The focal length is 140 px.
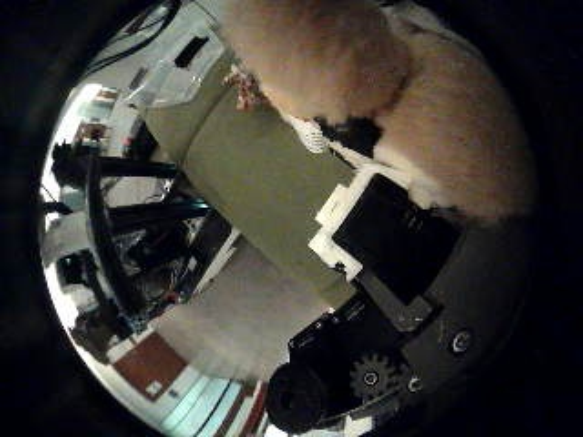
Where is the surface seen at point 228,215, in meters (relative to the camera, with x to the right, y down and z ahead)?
(-0.158, 0.002, 0.334)

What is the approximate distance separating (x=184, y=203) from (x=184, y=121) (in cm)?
27.8

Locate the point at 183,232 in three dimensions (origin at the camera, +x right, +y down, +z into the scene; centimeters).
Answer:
(-46.0, 7.5, 49.0)

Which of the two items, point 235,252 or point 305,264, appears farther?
point 235,252

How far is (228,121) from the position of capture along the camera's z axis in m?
0.290

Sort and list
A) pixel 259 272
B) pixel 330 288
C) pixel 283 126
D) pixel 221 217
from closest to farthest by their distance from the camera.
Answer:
1. pixel 283 126
2. pixel 330 288
3. pixel 221 217
4. pixel 259 272

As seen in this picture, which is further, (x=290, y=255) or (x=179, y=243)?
(x=179, y=243)

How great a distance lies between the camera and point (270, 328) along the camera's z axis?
0.886 metres

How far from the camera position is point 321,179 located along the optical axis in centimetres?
27.3

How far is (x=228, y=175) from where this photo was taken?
312 millimetres

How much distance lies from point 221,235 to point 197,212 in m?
0.123

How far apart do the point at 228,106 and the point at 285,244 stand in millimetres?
397

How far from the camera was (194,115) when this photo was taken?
1.003 ft

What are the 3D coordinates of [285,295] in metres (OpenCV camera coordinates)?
(-0.028, 0.550, 0.835)

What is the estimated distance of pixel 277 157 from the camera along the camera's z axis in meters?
0.282

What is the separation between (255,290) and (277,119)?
989mm

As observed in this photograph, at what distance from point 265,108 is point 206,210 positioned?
382 millimetres

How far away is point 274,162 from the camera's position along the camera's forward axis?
0.285 meters

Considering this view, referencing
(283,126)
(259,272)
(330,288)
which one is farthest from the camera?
(259,272)

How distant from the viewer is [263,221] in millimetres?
313

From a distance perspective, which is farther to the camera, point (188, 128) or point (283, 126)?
point (188, 128)

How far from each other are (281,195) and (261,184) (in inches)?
2.09

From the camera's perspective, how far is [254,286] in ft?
2.857
